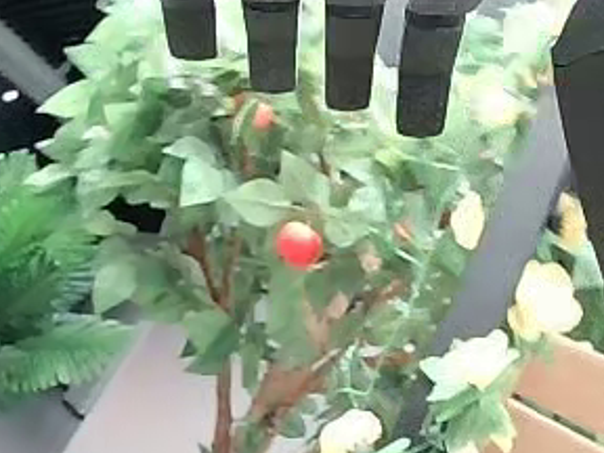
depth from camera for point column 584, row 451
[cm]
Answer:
55.0
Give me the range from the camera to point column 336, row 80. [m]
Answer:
0.159
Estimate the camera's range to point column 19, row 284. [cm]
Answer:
136.4
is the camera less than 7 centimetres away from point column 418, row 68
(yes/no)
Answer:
No.
